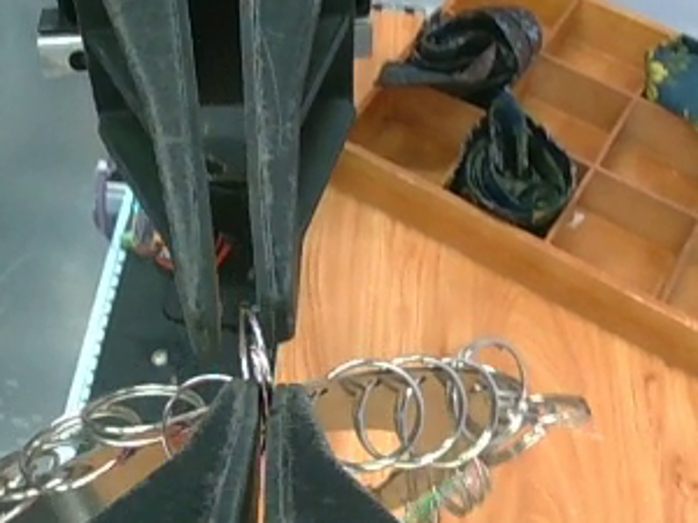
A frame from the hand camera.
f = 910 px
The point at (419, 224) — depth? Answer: 677 millimetres
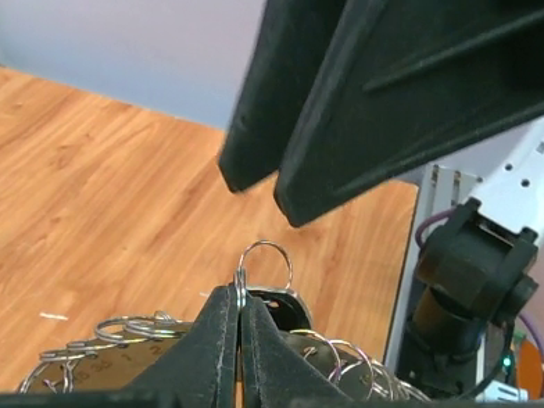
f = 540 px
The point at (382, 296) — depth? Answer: 562 millimetres
